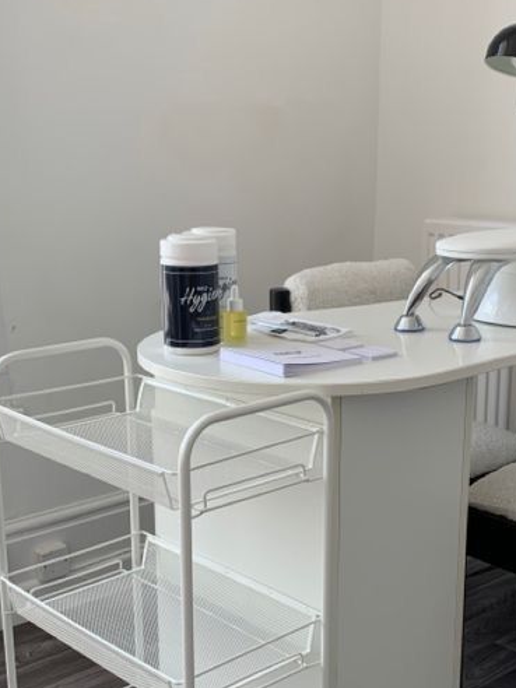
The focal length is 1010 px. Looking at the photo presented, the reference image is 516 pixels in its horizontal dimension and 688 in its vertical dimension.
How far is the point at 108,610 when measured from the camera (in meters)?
1.67

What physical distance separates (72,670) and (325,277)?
102cm

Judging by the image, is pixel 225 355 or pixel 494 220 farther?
pixel 494 220

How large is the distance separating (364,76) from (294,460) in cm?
179

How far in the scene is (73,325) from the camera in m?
2.47

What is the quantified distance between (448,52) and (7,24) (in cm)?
119

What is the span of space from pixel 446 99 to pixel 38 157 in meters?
1.14

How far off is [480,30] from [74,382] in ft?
4.58

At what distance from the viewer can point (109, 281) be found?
2521 millimetres

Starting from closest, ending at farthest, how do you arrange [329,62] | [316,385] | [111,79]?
[316,385], [111,79], [329,62]

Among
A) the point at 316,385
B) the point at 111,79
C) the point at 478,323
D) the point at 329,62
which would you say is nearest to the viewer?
the point at 316,385

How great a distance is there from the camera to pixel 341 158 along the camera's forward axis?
2980 millimetres

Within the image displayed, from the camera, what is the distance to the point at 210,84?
2656mm

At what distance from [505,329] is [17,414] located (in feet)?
2.83

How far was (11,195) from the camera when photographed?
7.64 ft

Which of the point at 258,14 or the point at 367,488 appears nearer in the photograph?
the point at 367,488

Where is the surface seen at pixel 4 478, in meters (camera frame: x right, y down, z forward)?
(-0.60, 0.32, 2.40)

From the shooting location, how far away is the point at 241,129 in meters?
2.74

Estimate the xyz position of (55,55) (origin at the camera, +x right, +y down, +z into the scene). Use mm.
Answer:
(-451, -640, 2363)

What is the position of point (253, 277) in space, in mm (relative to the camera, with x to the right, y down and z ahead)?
(-10, -180, 2837)

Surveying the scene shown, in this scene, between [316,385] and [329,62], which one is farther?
[329,62]

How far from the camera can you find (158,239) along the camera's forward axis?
2.61 metres

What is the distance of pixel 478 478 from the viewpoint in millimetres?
1949
